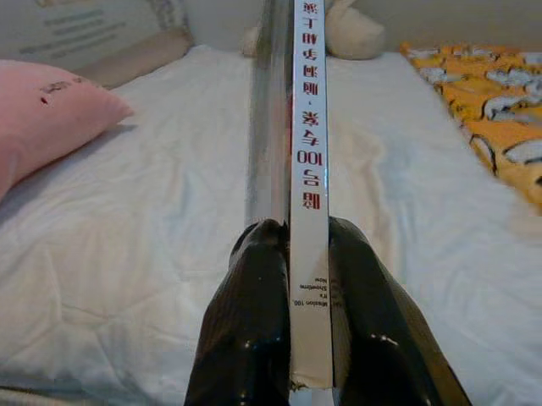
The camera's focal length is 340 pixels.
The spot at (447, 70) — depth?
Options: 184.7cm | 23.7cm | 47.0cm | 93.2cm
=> 93.2cm
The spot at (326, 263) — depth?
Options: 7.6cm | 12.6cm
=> 7.6cm
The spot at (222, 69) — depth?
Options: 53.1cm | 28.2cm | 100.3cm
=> 100.3cm
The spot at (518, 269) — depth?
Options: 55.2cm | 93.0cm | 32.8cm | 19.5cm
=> 32.8cm
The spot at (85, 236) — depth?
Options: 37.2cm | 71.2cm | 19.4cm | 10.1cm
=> 37.2cm
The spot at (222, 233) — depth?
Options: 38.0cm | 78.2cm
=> 38.0cm
